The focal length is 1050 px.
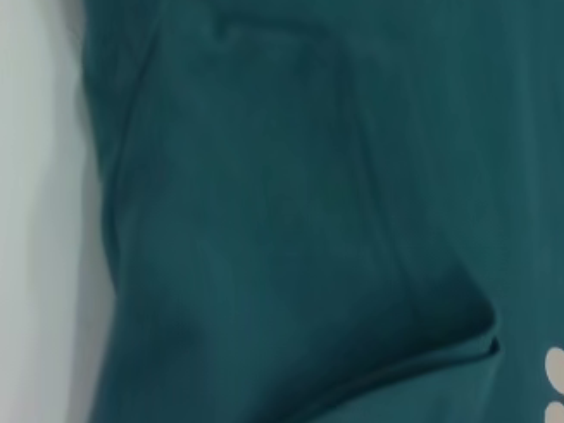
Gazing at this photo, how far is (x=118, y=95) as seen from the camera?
23.8 centimetres

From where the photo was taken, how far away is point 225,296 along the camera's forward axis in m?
0.23

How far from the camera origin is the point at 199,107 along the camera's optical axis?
0.809ft

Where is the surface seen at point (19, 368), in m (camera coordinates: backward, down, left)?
(-0.205, 0.030, 0.051)

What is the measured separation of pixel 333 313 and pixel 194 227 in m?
0.04

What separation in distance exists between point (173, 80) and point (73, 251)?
1.95 inches

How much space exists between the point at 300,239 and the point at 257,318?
0.03 metres

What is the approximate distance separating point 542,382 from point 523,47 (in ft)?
0.38

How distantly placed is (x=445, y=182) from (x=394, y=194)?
0.02 metres

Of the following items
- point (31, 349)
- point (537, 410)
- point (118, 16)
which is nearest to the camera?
point (31, 349)

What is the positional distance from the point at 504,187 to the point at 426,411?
83 millimetres

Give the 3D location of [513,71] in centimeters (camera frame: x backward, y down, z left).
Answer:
(-33.9, -4.5, -7.5)

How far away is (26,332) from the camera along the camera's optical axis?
209mm

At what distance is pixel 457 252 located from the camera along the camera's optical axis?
29.0cm

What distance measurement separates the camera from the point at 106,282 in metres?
0.22

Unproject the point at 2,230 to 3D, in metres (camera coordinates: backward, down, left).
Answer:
(-0.213, 0.004, 0.056)

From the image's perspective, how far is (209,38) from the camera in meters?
0.26

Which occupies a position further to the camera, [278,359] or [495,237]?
[495,237]

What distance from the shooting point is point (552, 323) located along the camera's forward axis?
1.004 feet

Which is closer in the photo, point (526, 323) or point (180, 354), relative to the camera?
point (180, 354)

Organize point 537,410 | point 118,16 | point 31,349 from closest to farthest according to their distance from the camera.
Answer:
point 31,349
point 118,16
point 537,410

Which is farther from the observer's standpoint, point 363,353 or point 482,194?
point 482,194

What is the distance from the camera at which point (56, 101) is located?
0.23 m
